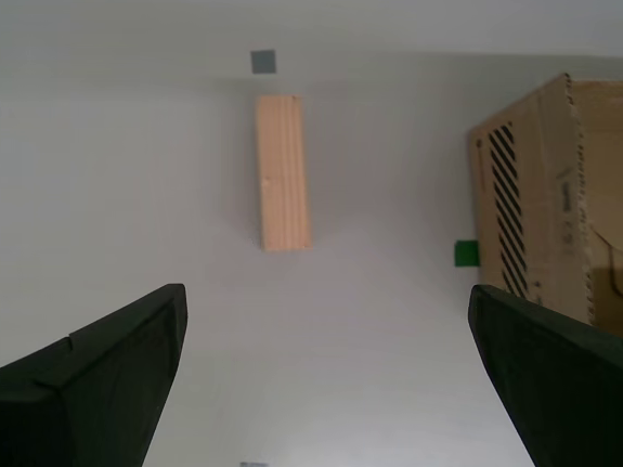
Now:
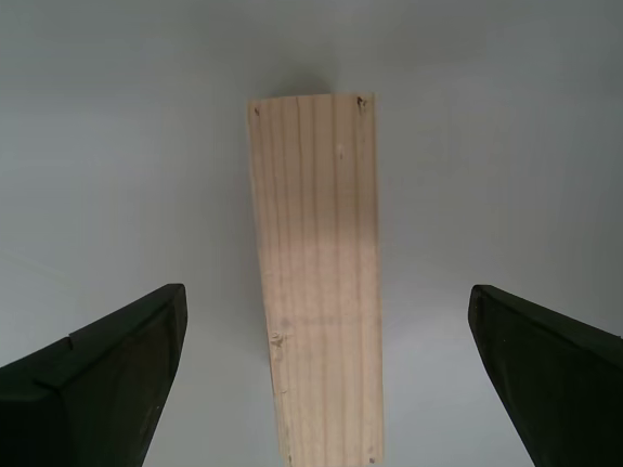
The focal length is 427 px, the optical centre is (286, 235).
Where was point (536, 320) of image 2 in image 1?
on the gripper
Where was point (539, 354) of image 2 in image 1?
on the gripper
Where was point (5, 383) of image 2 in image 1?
on the gripper
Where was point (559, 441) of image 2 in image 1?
on the gripper
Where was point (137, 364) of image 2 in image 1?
on the gripper
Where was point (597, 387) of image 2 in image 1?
on the gripper
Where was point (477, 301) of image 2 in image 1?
on the gripper
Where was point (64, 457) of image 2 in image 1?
on the gripper
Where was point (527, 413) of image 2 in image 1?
on the gripper
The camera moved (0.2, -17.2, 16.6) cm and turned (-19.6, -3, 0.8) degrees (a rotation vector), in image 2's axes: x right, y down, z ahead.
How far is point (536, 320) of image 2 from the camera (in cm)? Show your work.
In image 1: it moves with the camera, so can't triangulate
Depth ≈ 8.2 cm
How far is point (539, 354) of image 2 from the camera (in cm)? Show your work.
In image 1: it moves with the camera, so can't triangulate
Depth ≈ 8.0 cm
